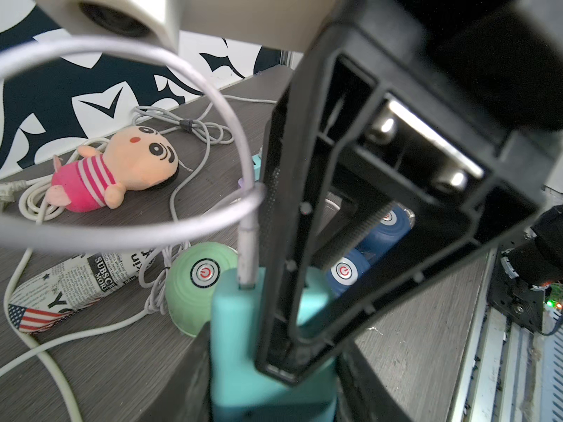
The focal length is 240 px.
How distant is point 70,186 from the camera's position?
0.316m

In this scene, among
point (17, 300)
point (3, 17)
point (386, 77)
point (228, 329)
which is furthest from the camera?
point (3, 17)

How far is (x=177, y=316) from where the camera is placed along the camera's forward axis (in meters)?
0.218

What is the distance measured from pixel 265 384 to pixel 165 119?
1.871ft

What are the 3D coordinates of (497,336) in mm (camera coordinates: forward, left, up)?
(373, -319, -174)

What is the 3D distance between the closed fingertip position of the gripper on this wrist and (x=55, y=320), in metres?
0.315

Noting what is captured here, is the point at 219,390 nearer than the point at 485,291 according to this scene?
Yes

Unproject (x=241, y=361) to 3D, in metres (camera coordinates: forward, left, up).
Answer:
(0.072, 0.012, -0.042)

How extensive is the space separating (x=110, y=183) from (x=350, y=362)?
0.394 meters

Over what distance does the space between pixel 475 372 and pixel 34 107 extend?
0.794 metres

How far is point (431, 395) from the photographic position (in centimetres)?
31.3

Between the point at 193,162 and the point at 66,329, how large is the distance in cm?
31.2

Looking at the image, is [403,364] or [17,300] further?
[403,364]

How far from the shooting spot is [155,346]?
11.27 inches

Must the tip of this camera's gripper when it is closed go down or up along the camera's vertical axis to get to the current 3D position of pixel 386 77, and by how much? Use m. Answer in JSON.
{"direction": "up", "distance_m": 0.073}

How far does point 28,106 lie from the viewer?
38.3cm

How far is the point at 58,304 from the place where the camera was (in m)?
0.260

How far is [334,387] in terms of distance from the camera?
0.260 feet

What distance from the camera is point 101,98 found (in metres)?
0.466

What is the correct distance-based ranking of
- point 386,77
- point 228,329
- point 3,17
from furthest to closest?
point 3,17 → point 228,329 → point 386,77

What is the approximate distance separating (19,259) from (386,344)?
520 mm

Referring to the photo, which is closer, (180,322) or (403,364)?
(180,322)

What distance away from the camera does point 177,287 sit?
220 millimetres

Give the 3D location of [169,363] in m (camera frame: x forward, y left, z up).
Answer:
(0.279, 0.134, -0.169)

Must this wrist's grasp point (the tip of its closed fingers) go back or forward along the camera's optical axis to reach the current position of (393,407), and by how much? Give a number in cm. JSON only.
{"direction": "back", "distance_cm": 3.6}

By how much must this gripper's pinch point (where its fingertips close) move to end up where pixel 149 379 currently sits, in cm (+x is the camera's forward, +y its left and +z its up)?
(17.1, 14.6, -13.2)

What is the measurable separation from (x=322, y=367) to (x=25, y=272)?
42.6 cm
